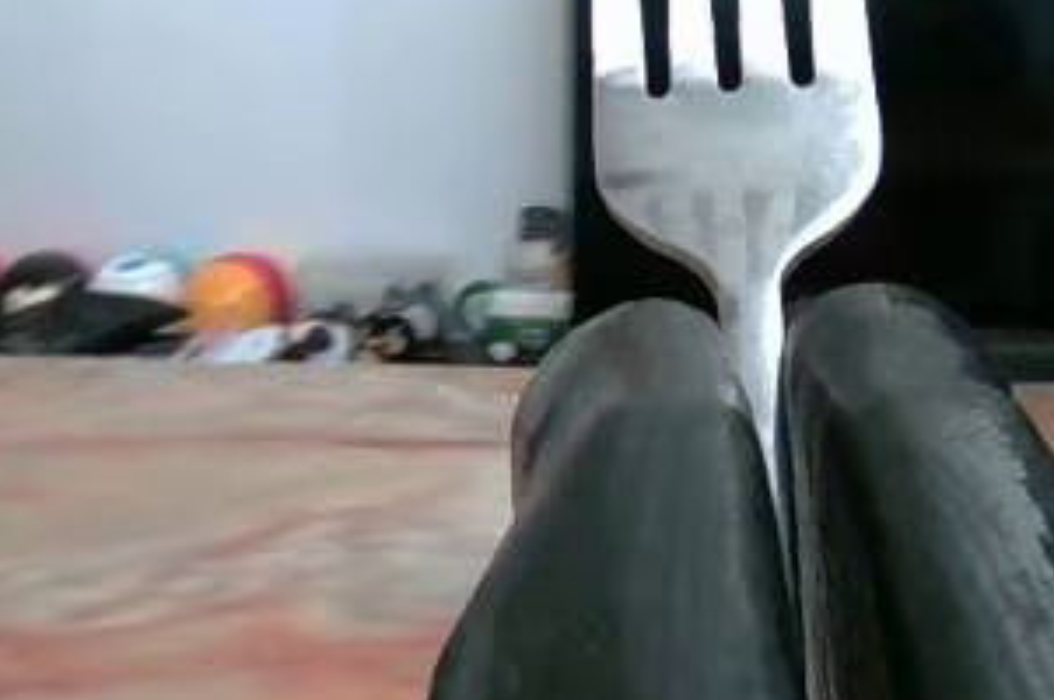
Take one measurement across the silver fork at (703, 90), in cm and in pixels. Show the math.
Physical span ≈ 2.2 cm
Edges: (598, 94), (874, 85)
Apparent span = sqrt((874 - 598)^2 + (94 - 85)^2) = 276 px
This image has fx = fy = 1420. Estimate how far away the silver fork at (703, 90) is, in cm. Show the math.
Distance from the camera = focal length * physical span / apparent span = 1420 * 2.2 / 276 = 11.3 cm
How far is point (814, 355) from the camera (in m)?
0.088
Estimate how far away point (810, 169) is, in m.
0.110
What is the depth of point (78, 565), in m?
0.587
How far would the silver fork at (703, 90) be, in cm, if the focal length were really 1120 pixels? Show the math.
Distance from the camera = focal length * physical span / apparent span = 1120 * 2.2 / 276 = 8.9 cm
